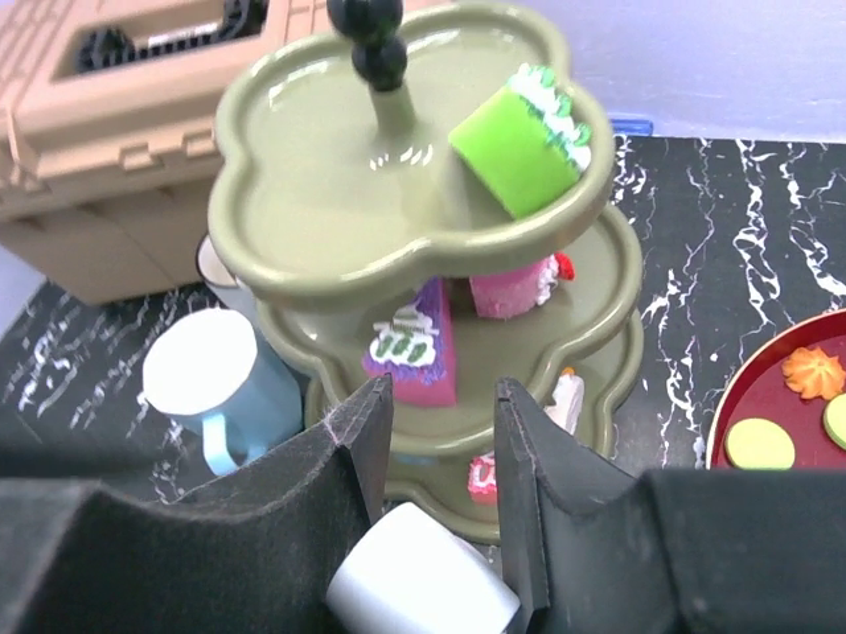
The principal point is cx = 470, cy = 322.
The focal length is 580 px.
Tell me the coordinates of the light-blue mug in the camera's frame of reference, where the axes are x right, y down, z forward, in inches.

(-6.9, 1.6, 15.0)

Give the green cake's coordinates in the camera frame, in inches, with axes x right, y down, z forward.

(0.7, -2.5, 8.3)

